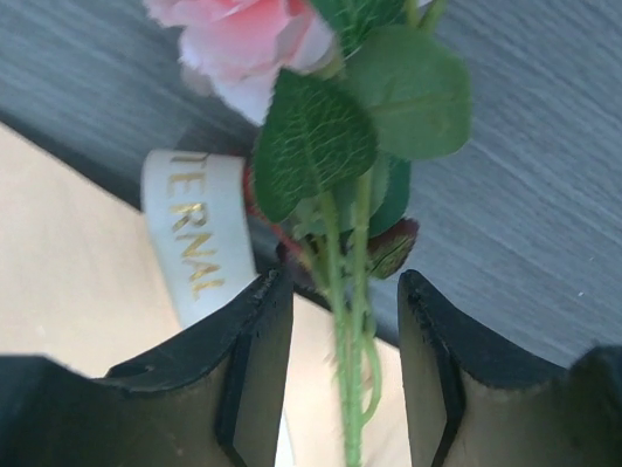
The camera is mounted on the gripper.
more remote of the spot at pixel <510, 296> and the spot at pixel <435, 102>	the spot at pixel <510, 296>
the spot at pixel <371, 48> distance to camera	10.3 cm
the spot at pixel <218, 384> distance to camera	6.8 cm
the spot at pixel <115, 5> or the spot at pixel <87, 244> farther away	the spot at pixel <87, 244>
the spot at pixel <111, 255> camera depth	16.8 cm
